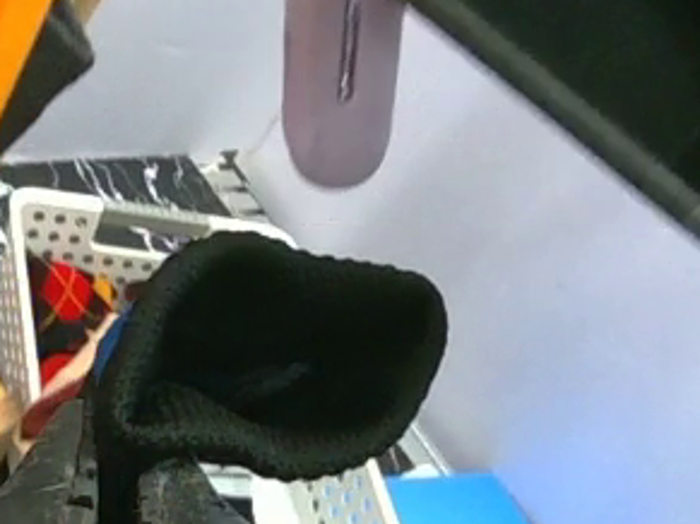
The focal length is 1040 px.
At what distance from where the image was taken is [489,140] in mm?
852

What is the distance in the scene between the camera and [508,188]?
2.775 ft

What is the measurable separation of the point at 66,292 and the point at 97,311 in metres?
0.025

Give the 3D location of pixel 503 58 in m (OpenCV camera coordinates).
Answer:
(0.018, -0.025, 0.134)

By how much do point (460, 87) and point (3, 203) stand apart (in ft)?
1.217

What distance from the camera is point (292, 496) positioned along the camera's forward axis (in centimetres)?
68.6

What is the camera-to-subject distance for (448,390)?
893mm

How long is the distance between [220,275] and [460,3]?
4.7 centimetres

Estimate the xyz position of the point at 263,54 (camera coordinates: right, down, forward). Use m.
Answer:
(-0.077, -0.178, 0.907)

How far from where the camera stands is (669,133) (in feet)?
0.467

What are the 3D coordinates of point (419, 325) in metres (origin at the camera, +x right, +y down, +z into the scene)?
(0.009, 0.010, 0.159)

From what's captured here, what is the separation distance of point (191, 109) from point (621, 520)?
47.6 centimetres

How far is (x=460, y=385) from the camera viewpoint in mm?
887

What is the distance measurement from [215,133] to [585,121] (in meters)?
0.838

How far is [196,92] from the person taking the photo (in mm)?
891

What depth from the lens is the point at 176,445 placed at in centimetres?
12.4

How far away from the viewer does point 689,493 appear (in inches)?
30.71

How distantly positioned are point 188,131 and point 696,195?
32.34 inches
